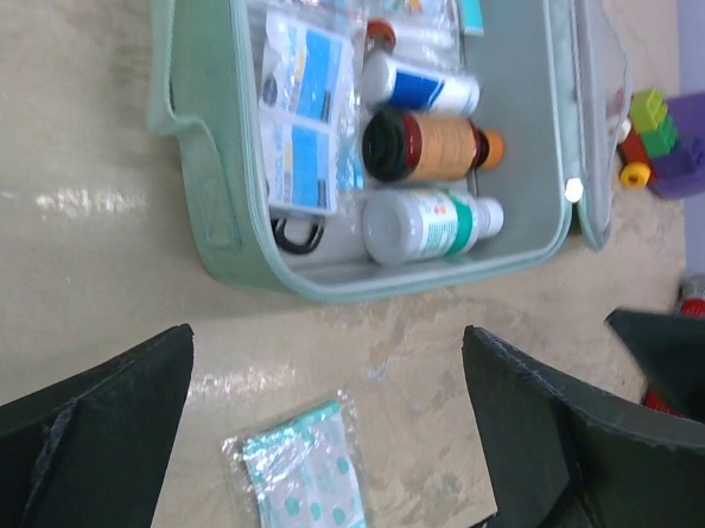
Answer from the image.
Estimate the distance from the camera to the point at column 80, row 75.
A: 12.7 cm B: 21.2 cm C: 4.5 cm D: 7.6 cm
B: 21.2 cm
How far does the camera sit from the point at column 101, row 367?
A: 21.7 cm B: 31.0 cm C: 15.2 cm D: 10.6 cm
D: 10.6 cm
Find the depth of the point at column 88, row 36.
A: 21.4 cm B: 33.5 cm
A: 21.4 cm
